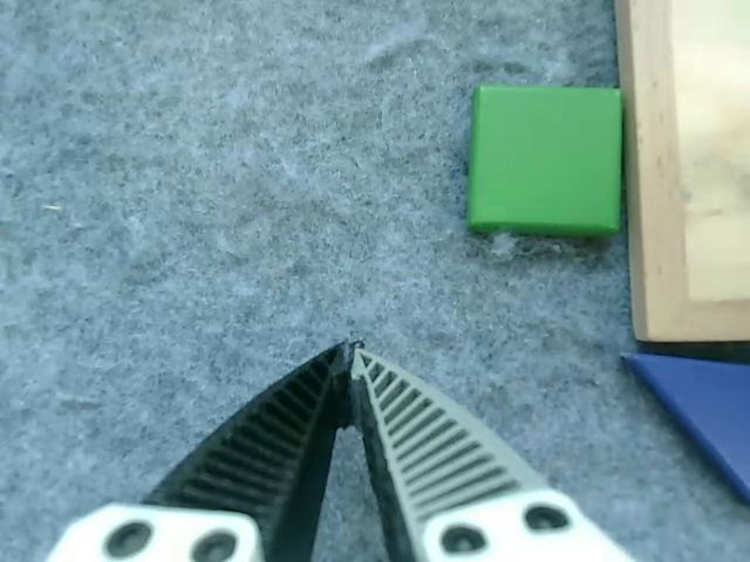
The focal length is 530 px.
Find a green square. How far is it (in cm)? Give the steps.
Pixel: (545, 158)
Edges: (470, 158), (622, 163)
Size in the image = sqrt((622 - 470)^2 + (163 - 158)^2) = 152 px
Real size: about 3.5 cm
Depth = focal length * real size / size in the image = 530 * 3.5 / 152 = 12.2 cm
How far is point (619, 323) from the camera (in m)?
0.13
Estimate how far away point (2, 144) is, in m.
0.14
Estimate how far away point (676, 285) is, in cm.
12.0
